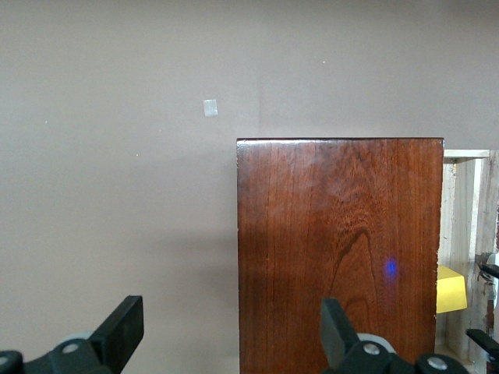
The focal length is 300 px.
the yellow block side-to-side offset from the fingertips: right by 0.29m
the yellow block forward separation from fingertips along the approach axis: 0.25m
